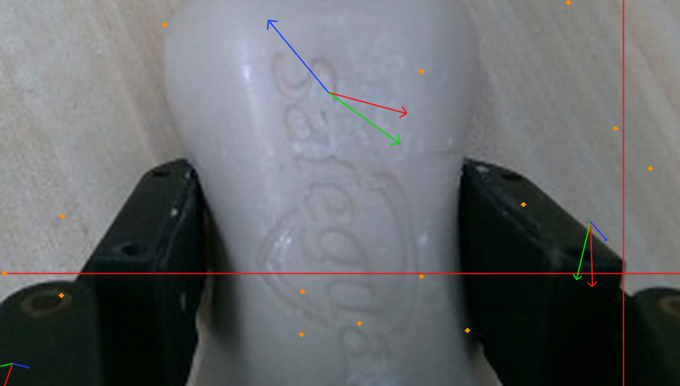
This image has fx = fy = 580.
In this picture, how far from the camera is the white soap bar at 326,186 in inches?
roughly 3.0 inches
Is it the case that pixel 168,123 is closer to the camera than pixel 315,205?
no
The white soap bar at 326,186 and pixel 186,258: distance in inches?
roughly 0.8 inches
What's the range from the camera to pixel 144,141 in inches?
roughly 4.2 inches
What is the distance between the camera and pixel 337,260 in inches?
roughly 3.0 inches
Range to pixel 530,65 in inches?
roughly 4.7 inches
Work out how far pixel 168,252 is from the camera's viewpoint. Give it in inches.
roughly 2.7 inches
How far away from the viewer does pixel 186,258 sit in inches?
roughly 3.0 inches
